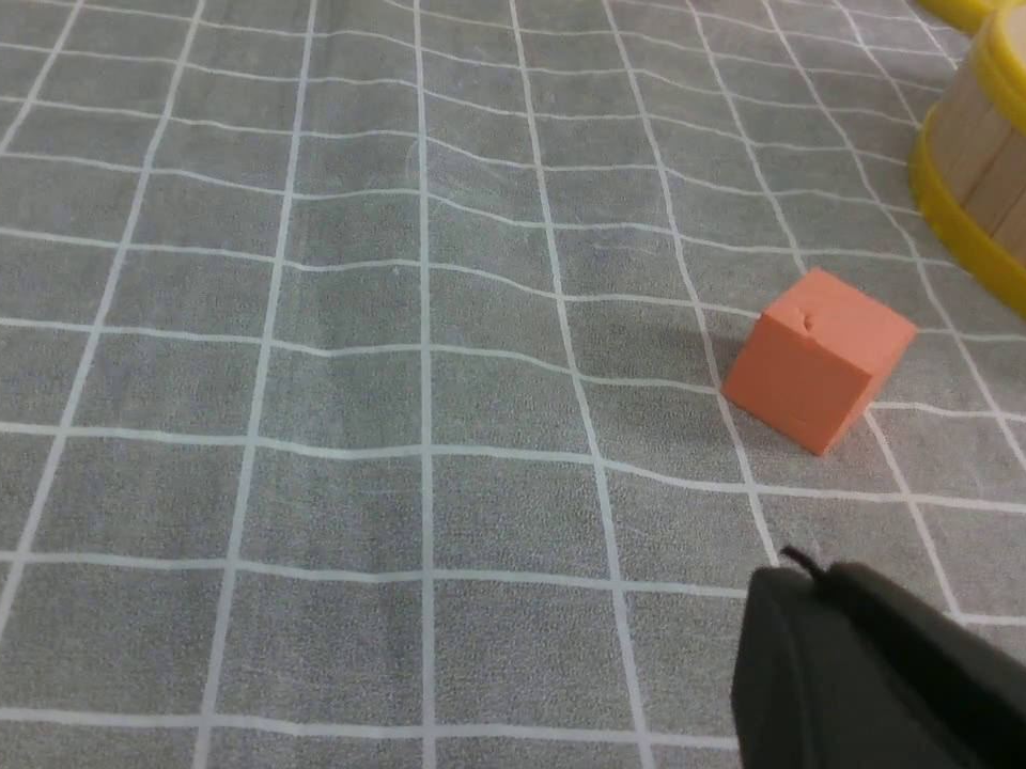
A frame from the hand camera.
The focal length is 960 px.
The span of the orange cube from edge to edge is 0.039 m.
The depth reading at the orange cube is 0.279 m.
